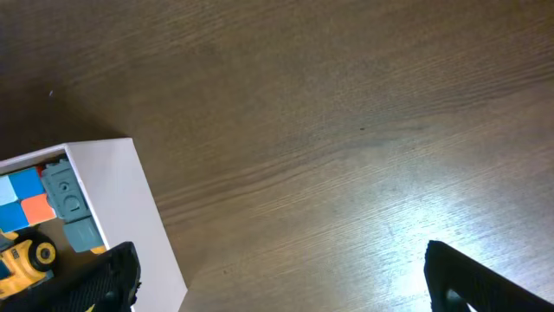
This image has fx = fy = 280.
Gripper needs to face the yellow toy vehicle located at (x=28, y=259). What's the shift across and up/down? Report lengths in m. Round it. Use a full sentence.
In its own frame, the gripper should go toward the yellow toy vehicle located at (x=28, y=259) by 0.24 m to the left and 0.14 m down.
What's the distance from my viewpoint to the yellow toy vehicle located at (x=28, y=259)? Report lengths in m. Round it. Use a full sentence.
The yellow toy vehicle located at (x=28, y=259) lies at roughly 0.27 m from the camera.
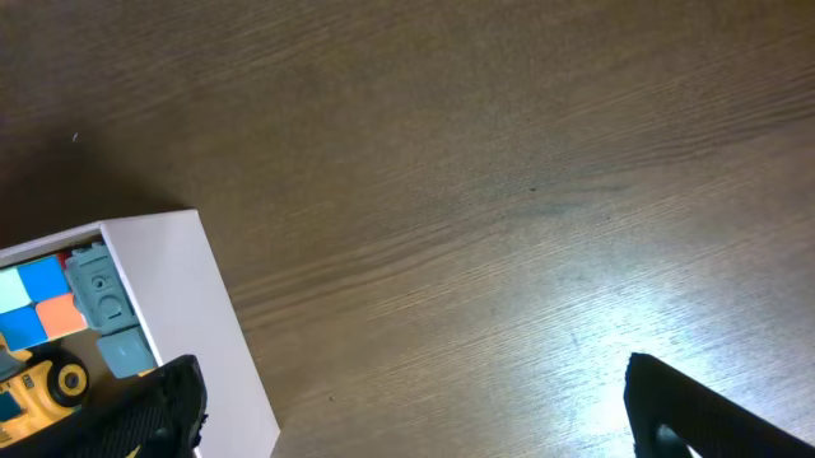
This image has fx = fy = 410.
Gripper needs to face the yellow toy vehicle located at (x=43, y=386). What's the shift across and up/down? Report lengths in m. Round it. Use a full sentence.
In its own frame, the gripper should go toward the yellow toy vehicle located at (x=43, y=386) by 0.24 m to the left and 0.14 m down.
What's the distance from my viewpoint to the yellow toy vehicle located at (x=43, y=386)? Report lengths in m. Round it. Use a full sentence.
The yellow toy vehicle located at (x=43, y=386) lies at roughly 0.27 m from the camera.
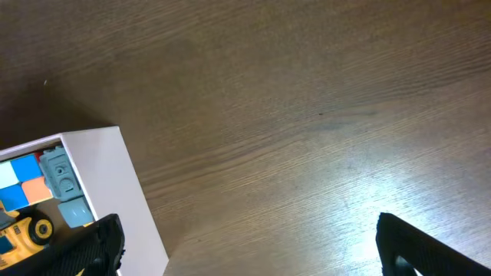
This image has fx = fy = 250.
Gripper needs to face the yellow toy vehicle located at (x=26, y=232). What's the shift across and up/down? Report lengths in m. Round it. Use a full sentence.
In its own frame, the gripper should go toward the yellow toy vehicle located at (x=26, y=232) by 0.24 m to the left and 0.14 m down.
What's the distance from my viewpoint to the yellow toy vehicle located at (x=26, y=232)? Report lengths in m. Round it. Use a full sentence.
The yellow toy vehicle located at (x=26, y=232) lies at roughly 0.27 m from the camera.
